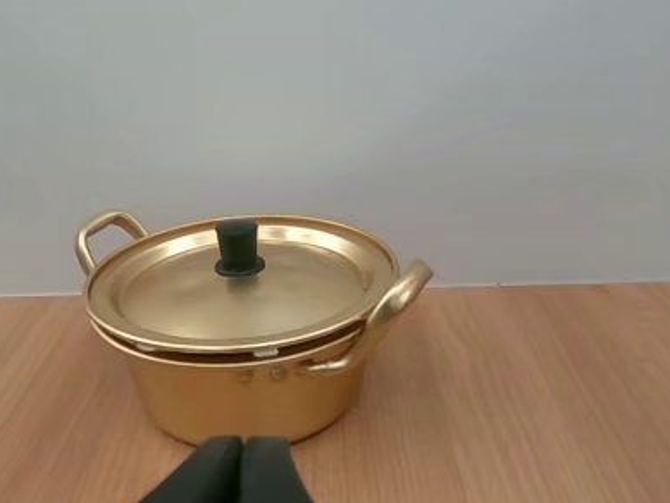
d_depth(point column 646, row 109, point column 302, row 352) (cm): 15
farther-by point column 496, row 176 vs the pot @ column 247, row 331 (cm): 17
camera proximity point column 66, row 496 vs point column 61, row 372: point column 66, row 496
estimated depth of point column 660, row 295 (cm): 48
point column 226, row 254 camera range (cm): 36
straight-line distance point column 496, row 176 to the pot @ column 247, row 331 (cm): 24
